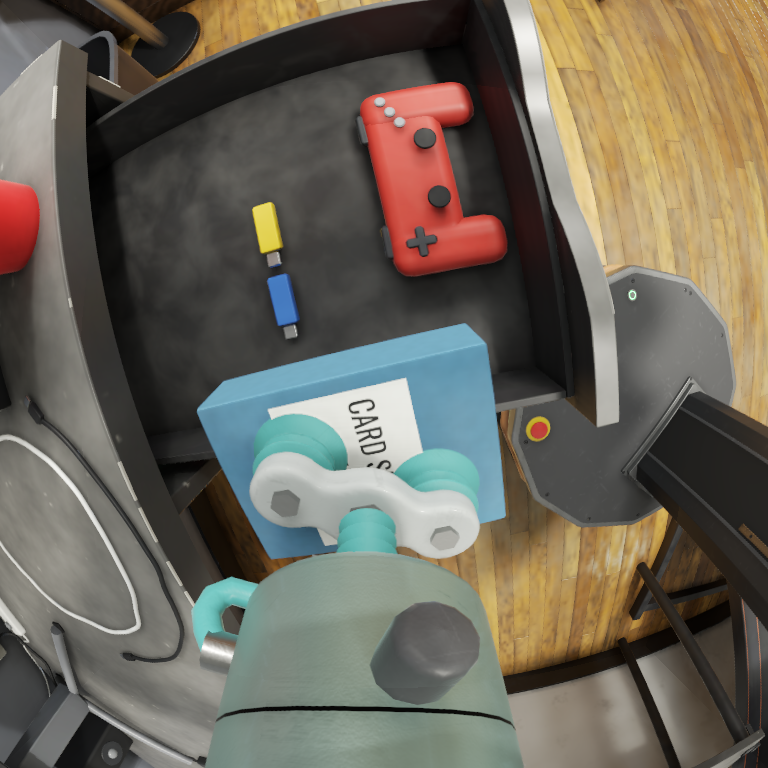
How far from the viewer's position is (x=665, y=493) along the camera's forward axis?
547 millimetres

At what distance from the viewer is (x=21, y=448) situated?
202 millimetres

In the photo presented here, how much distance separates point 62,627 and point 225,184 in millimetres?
510

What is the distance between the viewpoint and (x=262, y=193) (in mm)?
276

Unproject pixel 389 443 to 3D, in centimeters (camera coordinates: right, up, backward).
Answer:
(0.2, -1.9, -12.5)

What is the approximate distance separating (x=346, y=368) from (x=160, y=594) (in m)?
0.242

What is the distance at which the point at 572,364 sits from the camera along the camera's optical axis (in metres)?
0.227

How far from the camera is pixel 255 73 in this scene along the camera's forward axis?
221 millimetres

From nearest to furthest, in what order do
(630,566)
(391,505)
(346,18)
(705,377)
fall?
(391,505), (346,18), (705,377), (630,566)

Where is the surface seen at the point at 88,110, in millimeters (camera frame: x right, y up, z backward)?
(-240, 222, -192)

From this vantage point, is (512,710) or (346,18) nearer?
(346,18)

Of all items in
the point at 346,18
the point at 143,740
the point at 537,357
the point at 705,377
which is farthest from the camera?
the point at 705,377

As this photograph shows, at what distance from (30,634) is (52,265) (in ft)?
1.855

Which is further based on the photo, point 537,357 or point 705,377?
point 705,377

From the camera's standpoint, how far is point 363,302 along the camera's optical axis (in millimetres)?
295

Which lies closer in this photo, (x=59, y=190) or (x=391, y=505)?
(x=391, y=505)

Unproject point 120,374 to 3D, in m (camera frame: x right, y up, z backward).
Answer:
(-0.167, 0.006, -0.207)

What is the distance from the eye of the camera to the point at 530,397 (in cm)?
23.5

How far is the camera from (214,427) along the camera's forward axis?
0.123 meters

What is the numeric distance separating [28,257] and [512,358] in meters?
0.357

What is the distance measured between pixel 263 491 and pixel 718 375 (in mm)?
906

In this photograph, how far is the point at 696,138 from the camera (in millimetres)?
676

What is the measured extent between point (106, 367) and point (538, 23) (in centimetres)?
118.6
